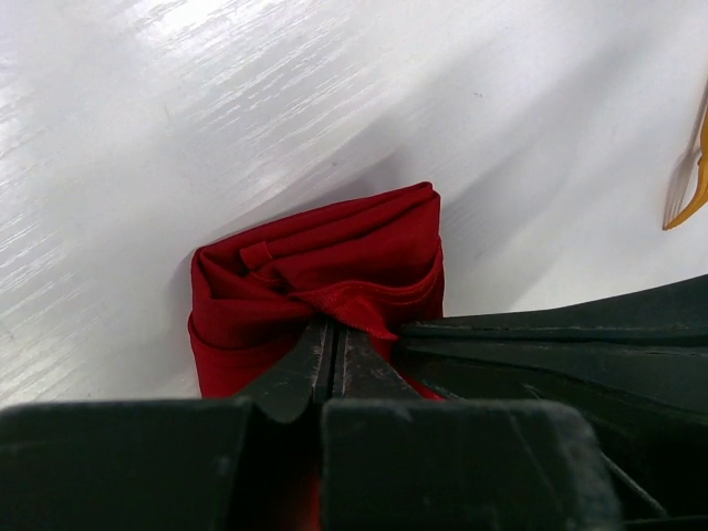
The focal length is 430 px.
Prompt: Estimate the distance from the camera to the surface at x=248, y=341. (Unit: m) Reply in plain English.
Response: The surface at x=248, y=341 is at a depth of 0.122 metres.

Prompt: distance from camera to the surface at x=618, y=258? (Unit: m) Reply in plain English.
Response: The estimated depth of the surface at x=618, y=258 from the camera is 0.259 metres.

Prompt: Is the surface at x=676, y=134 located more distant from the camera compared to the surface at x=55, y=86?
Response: Yes.

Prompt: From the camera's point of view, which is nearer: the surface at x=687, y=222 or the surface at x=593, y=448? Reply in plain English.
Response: Of the surface at x=687, y=222 and the surface at x=593, y=448, the lower depth value goes to the surface at x=593, y=448.

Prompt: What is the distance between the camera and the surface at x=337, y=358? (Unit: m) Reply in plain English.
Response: From the lens, the surface at x=337, y=358 is about 0.099 metres away.

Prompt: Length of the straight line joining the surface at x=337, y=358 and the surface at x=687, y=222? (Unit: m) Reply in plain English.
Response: The 3D distance between the surface at x=337, y=358 and the surface at x=687, y=222 comes to 0.299 metres.

